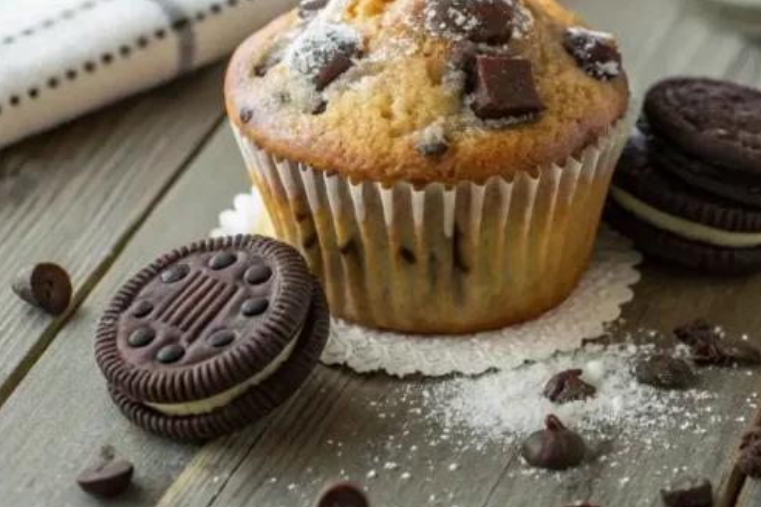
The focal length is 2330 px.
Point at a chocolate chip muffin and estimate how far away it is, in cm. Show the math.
Position in the image: (433, 139)
Opposite edges: (269, 25), (588, 254)
Span in the image = √((588 - 269)² + (254 - 25)²) = 393 px
Real span ≈ 7.8 cm
Depth = focal length · real span / span in the image = 2330 · 7.8 / 393 = 46.2 cm
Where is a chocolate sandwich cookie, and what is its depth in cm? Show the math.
Position in the image: (211, 337)
Opposite edges: (109, 390), (316, 282)
Span in the image = √((316 - 109)² + (390 - 282)²) = 233 px
Real span ≈ 4.4 cm
Depth = focal length · real span / span in the image = 2330 · 4.4 / 233 = 44.0 cm
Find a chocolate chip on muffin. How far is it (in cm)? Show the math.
Position in the image: (325, 53)
Opposite edges: (290, 65), (361, 39)
Span in the image = √((361 - 290)² + (65 - 39)²) = 76 px
Real span ≈ 1.5 cm
Depth = focal length · real span / span in the image = 2330 · 1.5 / 76 = 46.0 cm
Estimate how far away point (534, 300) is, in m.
0.483
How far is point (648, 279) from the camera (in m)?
0.497
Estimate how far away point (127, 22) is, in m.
0.549
